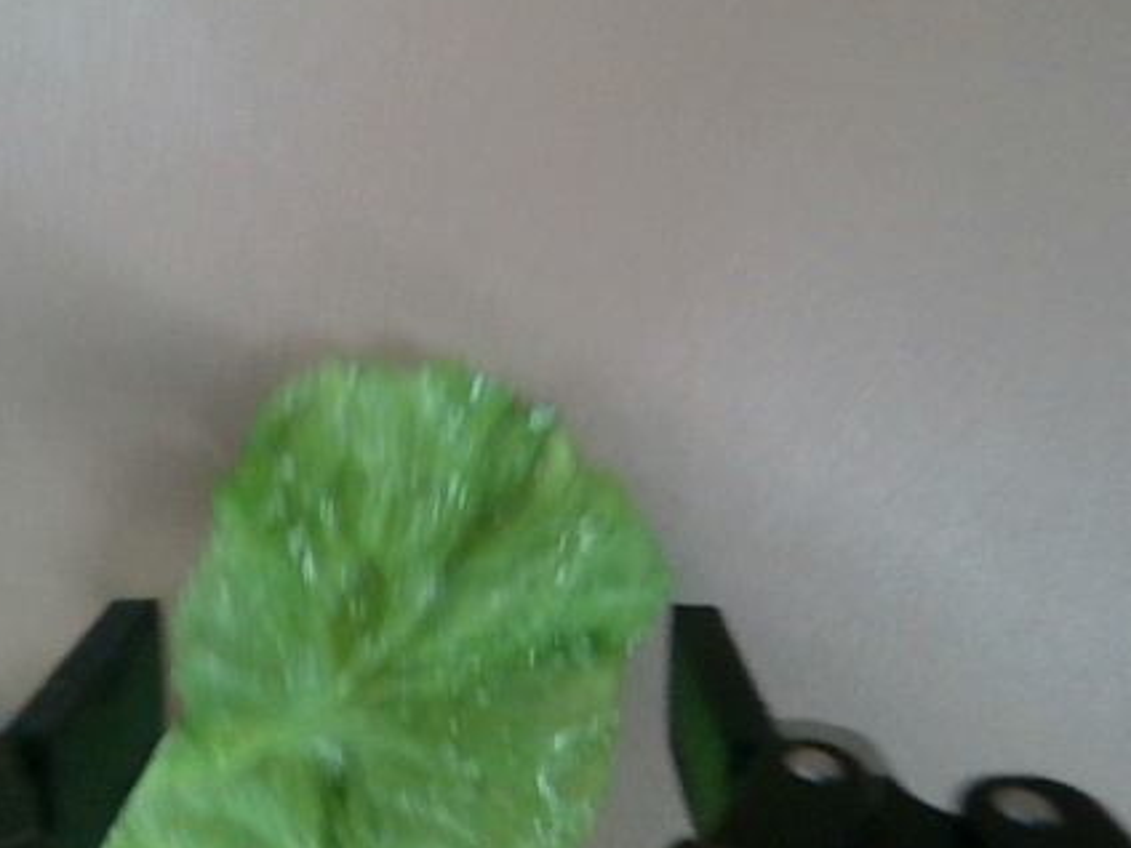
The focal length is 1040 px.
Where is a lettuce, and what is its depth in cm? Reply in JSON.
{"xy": [425, 593], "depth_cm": 23.4}
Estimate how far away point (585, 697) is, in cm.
24.1
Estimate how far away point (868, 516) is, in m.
0.267
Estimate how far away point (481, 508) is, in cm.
24.0
